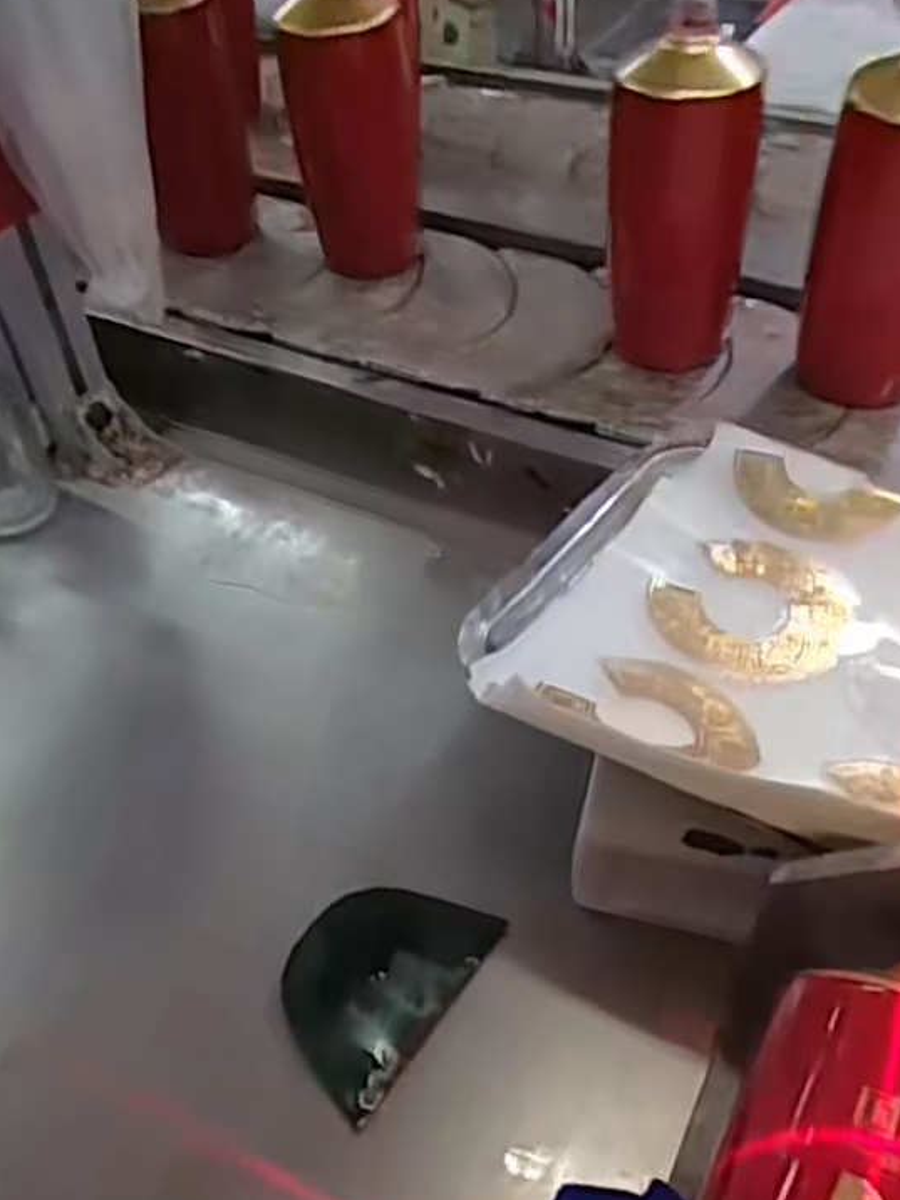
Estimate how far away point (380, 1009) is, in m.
0.365
